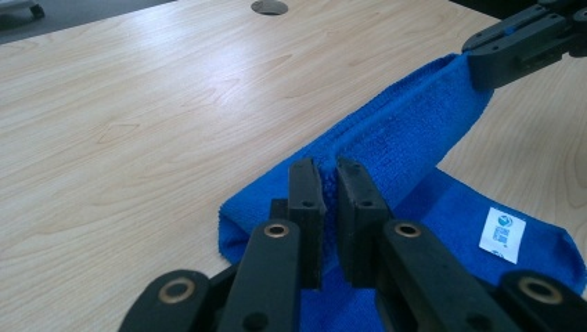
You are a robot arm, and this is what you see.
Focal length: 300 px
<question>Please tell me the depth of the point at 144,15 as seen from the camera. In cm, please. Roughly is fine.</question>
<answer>35 centimeters</answer>
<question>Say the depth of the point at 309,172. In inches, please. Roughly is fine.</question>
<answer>4 inches</answer>
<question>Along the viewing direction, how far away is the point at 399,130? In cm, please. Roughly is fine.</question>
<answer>13 centimeters</answer>
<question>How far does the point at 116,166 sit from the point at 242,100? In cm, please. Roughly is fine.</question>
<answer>11 centimeters</answer>
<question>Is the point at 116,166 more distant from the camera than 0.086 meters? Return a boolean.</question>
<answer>true</answer>
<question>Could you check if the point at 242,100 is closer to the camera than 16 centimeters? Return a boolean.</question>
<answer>false</answer>
